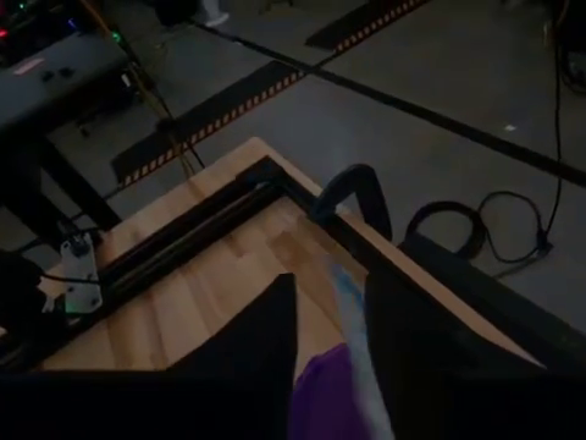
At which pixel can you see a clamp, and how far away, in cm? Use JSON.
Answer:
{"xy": [347, 191], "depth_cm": 48.3}

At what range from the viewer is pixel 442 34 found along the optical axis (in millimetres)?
2493

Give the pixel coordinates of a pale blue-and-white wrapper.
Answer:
[353,320]

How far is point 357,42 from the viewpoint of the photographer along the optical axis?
2842mm

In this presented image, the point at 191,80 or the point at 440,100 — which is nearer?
the point at 440,100

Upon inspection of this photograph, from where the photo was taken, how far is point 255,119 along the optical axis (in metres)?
2.561

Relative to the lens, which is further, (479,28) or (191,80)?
(191,80)

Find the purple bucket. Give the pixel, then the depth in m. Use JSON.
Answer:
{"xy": [322, 394], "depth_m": 0.248}

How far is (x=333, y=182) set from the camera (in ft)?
1.560

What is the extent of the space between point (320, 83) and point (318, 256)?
7.626ft

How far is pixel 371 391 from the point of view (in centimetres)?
24.9

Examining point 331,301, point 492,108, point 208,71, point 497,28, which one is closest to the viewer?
point 331,301

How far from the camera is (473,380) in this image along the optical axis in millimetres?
55

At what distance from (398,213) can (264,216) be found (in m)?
1.144

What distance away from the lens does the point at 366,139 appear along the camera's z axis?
2009 mm

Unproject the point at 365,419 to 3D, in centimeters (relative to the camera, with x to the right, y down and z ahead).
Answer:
(4.7, 12.9, 25.5)

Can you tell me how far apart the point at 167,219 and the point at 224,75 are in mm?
2956

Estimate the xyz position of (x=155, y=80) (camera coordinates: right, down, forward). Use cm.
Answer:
(-131.1, -133.3, 381.4)

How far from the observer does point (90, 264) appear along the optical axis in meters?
0.571

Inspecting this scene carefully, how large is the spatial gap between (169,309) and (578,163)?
5.151 ft
